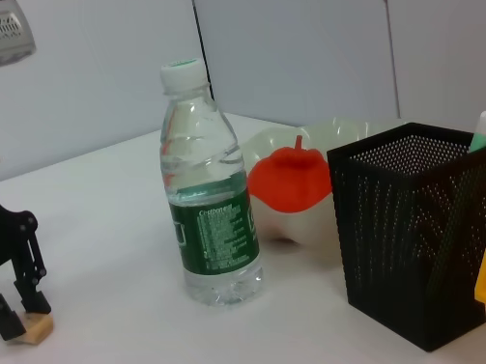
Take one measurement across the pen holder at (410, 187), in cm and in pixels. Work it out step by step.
True span ≈ 13.6 cm
Opposite edges: (406, 125), (406, 339)
Span in pixels = 339 - 125 = 214 px
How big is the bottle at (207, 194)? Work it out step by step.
True span ≈ 17.7 cm
Opposite edges: (181, 62), (229, 303)
Span in pixels = √((229 - 181)² + (303 - 62)²) = 246 px
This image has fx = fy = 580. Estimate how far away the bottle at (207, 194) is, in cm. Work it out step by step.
Distance = focal length · true span / span in pixels = 580 · 17.7 / 246 = 41.7 cm
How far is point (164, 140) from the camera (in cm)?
41.3
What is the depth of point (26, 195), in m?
0.784
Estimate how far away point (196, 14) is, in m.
0.978
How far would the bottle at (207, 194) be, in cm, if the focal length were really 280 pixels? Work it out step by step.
Distance = focal length · true span / span in pixels = 280 · 17.7 / 246 = 20.1 cm
